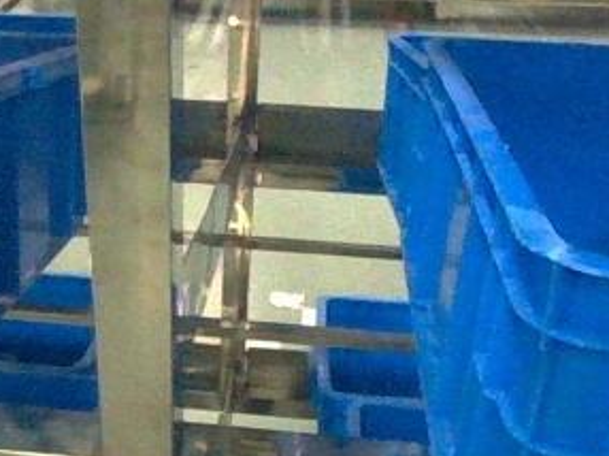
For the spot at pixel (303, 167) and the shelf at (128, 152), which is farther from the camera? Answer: the spot at pixel (303, 167)
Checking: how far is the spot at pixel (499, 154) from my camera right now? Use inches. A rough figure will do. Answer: 15 inches
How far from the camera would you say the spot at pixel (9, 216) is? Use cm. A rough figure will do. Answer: 55 centimetres
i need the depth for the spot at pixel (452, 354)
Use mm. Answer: 407 millimetres
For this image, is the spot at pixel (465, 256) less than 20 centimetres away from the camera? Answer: no
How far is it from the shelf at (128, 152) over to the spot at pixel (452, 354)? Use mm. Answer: 176 millimetres
